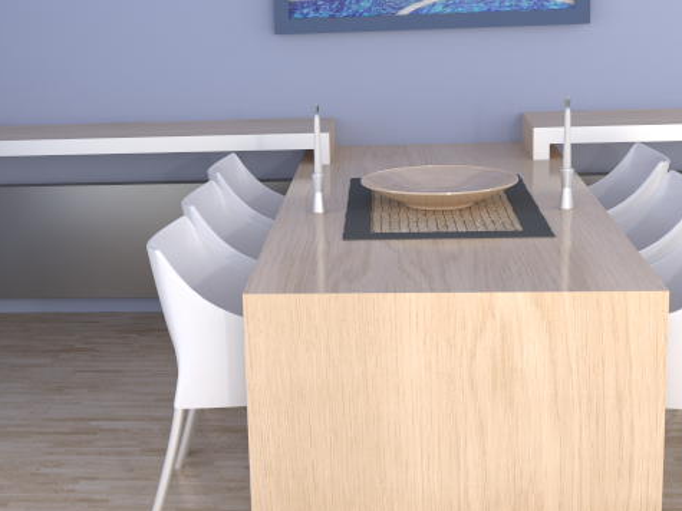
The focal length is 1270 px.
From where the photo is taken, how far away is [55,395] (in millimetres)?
4521

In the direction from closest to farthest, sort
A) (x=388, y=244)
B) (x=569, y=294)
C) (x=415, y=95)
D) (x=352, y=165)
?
(x=569, y=294) → (x=388, y=244) → (x=352, y=165) → (x=415, y=95)

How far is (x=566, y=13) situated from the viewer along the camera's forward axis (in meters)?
5.13

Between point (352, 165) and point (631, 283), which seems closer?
point (631, 283)

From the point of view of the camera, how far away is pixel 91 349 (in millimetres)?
5044

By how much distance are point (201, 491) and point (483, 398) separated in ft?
3.29

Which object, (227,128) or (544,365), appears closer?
(544,365)

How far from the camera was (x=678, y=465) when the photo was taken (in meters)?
3.86

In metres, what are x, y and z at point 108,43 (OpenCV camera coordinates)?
(-0.98, -0.89, 5.29)

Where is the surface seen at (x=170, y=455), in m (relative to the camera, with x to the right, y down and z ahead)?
(-0.45, 0.53, 3.36)

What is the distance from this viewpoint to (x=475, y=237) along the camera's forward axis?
3.62m

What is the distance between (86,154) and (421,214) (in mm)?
2007

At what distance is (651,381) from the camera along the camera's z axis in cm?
310

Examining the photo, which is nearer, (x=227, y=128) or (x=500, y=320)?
(x=500, y=320)

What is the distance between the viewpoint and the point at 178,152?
540cm

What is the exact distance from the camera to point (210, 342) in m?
3.29

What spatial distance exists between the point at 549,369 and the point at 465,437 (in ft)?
0.86

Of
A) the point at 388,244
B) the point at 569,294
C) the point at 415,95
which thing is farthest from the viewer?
the point at 415,95

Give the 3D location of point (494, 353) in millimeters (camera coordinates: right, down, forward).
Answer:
(365, 236, 3103)

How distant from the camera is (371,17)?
203 inches

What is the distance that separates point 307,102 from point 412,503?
8.14 ft

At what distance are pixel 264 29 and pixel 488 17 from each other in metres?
0.91

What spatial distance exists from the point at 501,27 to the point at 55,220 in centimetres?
204
